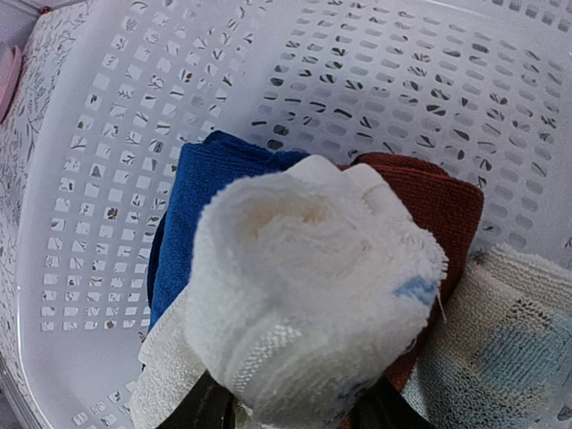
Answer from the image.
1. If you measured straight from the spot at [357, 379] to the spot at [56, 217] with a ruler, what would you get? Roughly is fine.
Roughly 0.14 meters
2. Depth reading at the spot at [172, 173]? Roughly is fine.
Roughly 0.16 meters
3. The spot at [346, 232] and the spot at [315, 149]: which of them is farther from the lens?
The spot at [315, 149]
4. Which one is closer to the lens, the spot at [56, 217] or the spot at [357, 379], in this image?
The spot at [357, 379]
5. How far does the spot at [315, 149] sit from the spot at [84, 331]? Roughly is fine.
Roughly 0.17 meters
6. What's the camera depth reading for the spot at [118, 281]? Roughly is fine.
Roughly 0.16 meters
